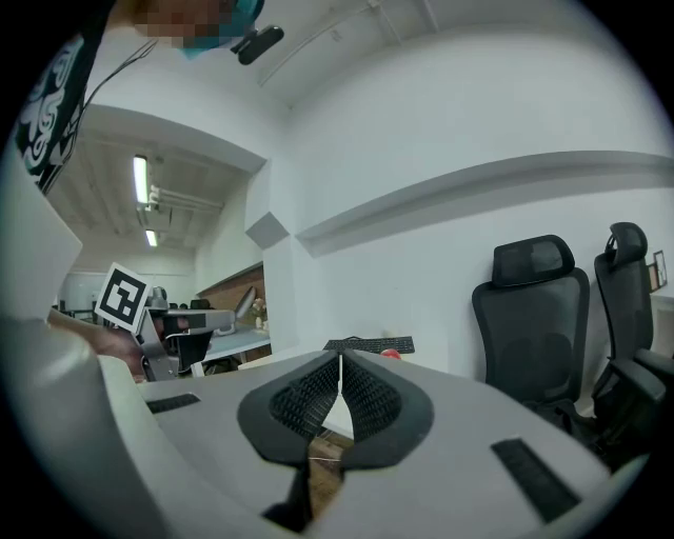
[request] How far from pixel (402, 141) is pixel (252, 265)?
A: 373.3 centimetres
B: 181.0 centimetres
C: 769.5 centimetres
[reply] B
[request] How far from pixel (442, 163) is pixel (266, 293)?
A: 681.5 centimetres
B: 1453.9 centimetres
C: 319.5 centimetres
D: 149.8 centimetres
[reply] D
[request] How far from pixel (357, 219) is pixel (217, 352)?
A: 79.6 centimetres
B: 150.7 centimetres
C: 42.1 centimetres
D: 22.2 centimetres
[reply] B
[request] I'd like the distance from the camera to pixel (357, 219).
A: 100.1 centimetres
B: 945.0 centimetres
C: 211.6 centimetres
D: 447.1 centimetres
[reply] A
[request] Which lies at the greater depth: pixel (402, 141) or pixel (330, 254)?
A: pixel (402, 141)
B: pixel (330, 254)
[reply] B
